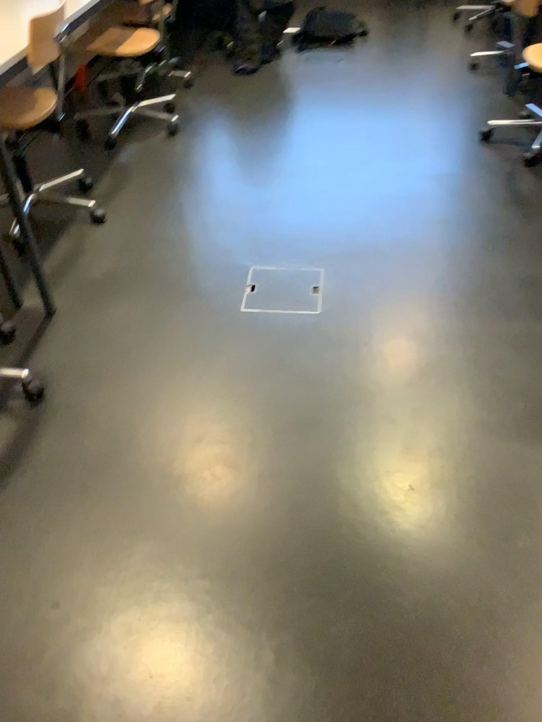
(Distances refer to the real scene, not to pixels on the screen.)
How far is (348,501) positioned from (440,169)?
2016 mm

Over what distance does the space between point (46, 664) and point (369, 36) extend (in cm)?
475

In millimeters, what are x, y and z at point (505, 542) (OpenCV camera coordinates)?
(555, 431, 1494)

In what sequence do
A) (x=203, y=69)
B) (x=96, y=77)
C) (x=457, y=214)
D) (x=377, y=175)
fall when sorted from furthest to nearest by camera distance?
(x=203, y=69)
(x=96, y=77)
(x=377, y=175)
(x=457, y=214)

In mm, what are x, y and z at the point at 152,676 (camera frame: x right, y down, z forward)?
(-242, 646, 1293)

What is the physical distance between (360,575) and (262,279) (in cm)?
125

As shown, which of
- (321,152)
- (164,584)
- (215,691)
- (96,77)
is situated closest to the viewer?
(215,691)

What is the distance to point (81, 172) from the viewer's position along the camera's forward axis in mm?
3087

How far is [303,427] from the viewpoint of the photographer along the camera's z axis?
5.89 feet

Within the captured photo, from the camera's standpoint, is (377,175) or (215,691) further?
(377,175)

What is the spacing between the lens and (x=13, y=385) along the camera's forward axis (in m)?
1.92

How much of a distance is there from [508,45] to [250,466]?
11.8ft

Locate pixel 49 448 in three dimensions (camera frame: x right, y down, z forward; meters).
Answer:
(-0.63, 0.25, 1.78)

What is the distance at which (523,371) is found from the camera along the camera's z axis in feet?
6.37

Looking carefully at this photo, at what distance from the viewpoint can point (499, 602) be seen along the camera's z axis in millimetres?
1385

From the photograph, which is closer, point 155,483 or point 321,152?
point 155,483

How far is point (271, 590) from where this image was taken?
1.42 meters

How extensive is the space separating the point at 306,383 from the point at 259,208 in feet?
3.78

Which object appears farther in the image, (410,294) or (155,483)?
(410,294)

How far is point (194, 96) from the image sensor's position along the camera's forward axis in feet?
13.1

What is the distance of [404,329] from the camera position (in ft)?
6.93

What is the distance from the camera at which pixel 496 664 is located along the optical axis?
1.29 metres

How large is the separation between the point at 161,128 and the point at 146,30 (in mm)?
645
